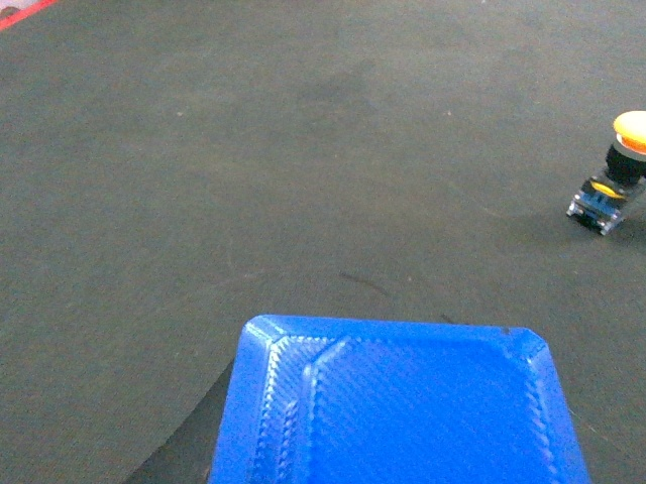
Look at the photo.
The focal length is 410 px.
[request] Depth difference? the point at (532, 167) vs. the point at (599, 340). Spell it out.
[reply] Twelve centimetres
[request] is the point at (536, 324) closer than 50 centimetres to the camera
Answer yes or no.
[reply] Yes
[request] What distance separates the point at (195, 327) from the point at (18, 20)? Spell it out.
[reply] Seventy-five centimetres
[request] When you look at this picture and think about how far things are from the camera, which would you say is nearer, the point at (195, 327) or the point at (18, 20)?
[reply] The point at (195, 327)
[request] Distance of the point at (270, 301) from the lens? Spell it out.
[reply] Twenty-six centimetres
